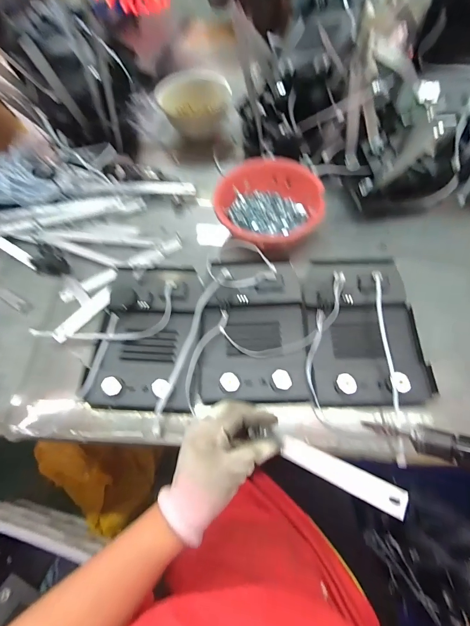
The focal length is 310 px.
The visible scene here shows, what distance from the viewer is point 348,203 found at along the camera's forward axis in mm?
601

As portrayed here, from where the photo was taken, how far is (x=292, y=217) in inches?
21.50

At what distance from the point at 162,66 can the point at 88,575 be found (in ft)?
3.12

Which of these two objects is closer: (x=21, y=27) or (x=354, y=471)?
(x=354, y=471)

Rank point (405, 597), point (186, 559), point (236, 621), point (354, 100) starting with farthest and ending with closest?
1. point (405, 597)
2. point (354, 100)
3. point (186, 559)
4. point (236, 621)

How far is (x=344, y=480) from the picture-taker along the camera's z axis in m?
0.28

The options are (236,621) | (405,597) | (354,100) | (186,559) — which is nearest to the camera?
(236,621)

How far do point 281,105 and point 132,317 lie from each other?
19.89 inches

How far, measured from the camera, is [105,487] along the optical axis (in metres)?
1.00

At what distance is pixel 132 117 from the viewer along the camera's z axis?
70.3 centimetres

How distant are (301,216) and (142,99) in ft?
1.60

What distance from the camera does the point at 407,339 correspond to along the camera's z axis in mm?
440

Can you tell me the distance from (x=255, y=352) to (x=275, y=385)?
0.06 metres

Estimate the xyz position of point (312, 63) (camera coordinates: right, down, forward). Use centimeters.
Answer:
(14.2, -45.6, 56.8)

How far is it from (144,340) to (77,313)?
0.426 feet

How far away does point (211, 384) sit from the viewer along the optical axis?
427 mm

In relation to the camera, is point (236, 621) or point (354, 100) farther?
point (354, 100)

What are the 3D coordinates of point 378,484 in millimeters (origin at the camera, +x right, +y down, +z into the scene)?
(124, 148, 268)

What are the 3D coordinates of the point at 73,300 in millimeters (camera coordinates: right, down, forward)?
(-275, -21, 531)

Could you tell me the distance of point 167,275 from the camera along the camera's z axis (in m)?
0.48

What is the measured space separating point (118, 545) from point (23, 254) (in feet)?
1.58

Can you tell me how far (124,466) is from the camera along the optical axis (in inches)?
41.25

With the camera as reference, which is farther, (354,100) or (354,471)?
(354,100)
